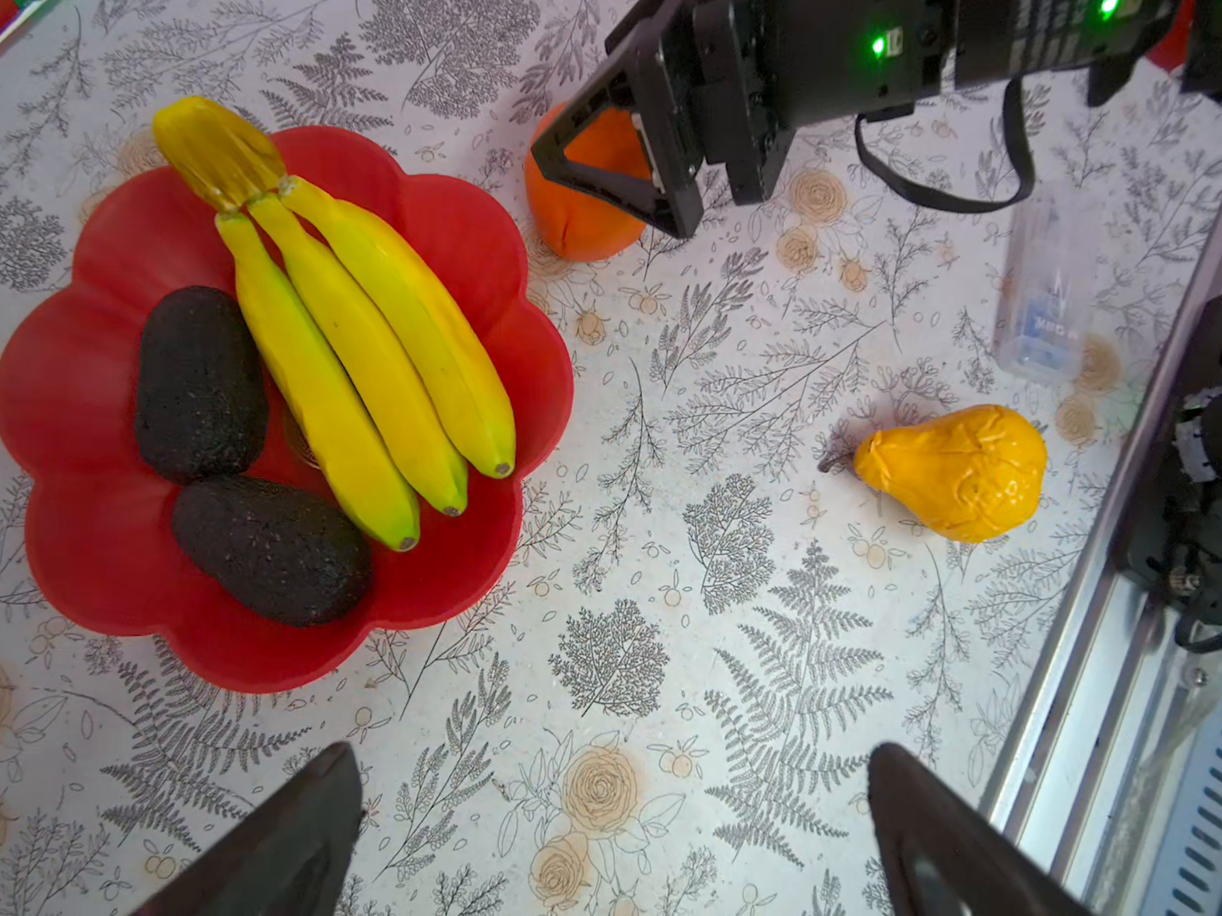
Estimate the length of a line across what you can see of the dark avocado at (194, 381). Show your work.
Real size ~ 8.8 cm
Opposite edges: (177, 290), (212, 475)
Apparent size = sqrt((212 - 177)**2 + (475 - 290)**2) = 188 px
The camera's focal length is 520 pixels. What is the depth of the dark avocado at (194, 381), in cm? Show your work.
Distance = focal length * real size / apparent size = 520 * 8.8 / 188 = 24.3 cm
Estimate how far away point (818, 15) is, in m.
0.167
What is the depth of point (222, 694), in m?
0.262
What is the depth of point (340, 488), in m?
0.245
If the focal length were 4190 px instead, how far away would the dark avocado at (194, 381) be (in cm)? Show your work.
Distance = focal length * real size / apparent size = 4190 * 8.8 / 188 = 196.1 cm
